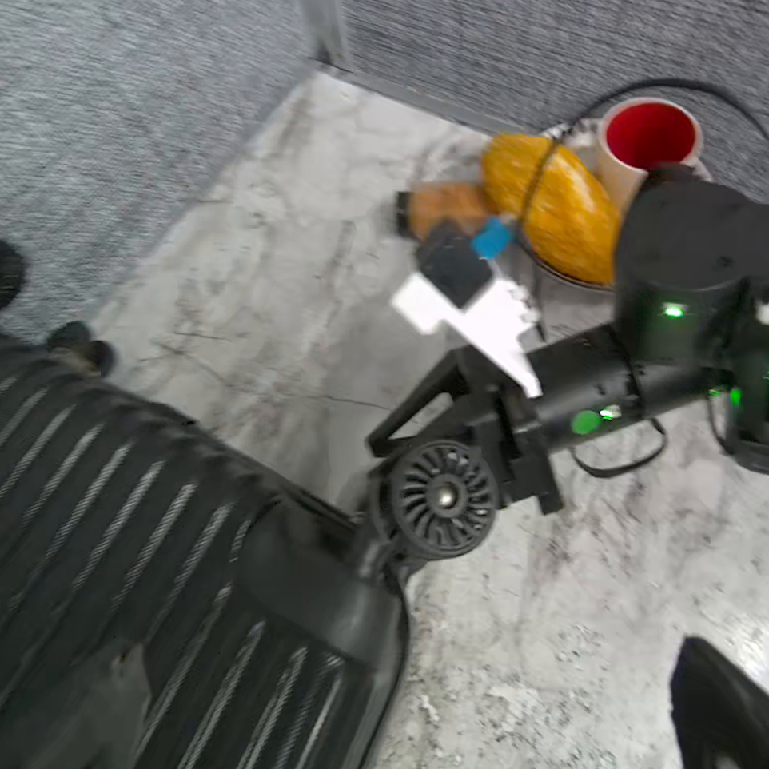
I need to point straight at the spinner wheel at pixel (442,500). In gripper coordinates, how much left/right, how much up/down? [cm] right by 2.2 centimeters / down by 7.0 centimeters
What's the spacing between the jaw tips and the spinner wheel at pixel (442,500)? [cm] about 14.3 centimeters
